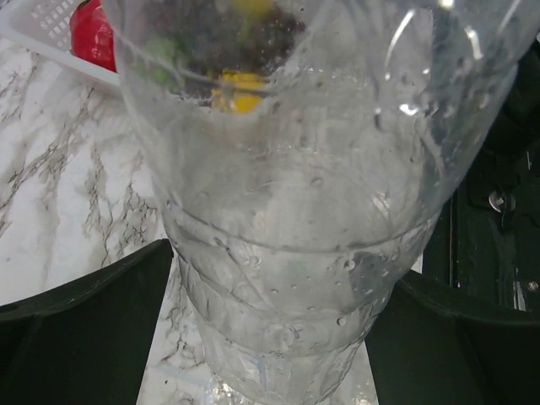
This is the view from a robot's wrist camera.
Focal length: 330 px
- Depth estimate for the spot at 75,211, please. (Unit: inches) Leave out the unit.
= 15.5
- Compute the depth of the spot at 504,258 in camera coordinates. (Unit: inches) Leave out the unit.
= 14.3
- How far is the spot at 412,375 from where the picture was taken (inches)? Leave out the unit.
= 3.5
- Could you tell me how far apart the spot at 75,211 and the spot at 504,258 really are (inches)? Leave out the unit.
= 19.6
